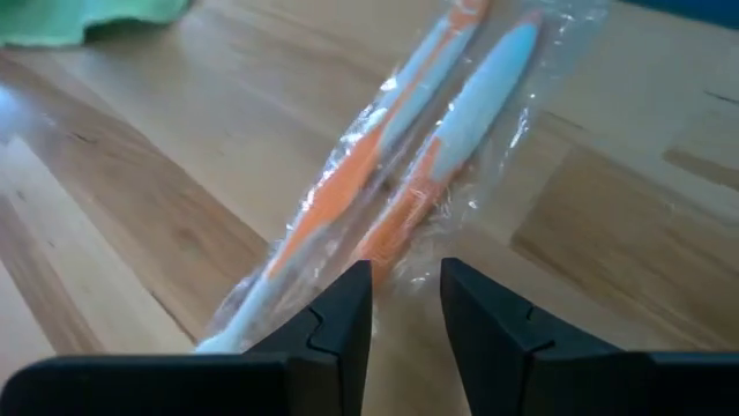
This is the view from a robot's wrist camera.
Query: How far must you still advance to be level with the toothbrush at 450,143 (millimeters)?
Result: 21mm
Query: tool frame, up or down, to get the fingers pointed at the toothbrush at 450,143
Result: Up
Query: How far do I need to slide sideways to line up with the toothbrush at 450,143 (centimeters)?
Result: Right: 1.3cm
